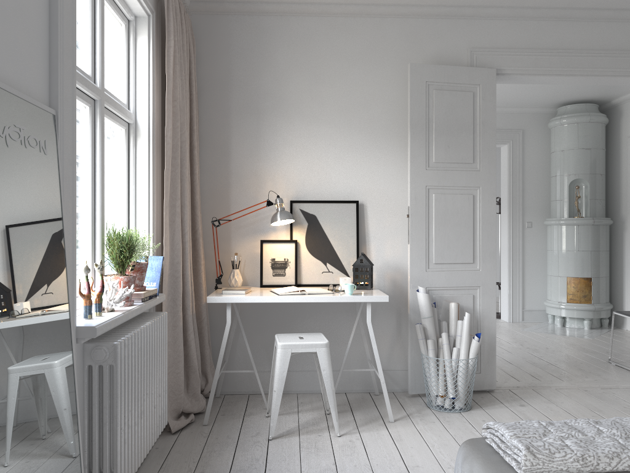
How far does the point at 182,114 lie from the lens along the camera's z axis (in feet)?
10.7

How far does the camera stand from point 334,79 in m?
3.96

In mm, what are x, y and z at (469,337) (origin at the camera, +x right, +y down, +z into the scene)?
(1048, 694, 3696)

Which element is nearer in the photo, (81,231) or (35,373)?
(35,373)

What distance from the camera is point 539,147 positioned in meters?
7.13

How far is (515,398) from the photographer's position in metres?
3.83

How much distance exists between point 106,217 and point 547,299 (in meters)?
5.90

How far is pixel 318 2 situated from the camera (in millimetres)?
3869

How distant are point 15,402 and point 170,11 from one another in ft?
7.81

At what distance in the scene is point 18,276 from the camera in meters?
1.45

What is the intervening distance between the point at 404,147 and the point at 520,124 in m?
3.81

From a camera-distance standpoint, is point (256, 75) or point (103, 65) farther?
point (256, 75)

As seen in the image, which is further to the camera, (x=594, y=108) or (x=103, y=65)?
(x=594, y=108)

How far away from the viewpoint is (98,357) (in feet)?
6.73

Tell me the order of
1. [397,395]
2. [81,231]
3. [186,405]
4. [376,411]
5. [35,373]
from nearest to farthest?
1. [35,373]
2. [81,231]
3. [186,405]
4. [376,411]
5. [397,395]

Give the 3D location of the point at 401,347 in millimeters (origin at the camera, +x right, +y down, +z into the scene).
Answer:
(632, 821, 3989)

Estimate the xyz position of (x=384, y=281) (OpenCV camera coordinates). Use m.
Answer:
(0.51, 0.34, 3.98)

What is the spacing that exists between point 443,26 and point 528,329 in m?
4.06

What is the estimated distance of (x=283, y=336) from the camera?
3312 mm

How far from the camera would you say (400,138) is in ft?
13.1

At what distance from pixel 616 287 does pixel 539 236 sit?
108 centimetres

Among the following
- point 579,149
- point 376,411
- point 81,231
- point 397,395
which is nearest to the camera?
point 81,231

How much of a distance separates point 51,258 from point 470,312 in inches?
118
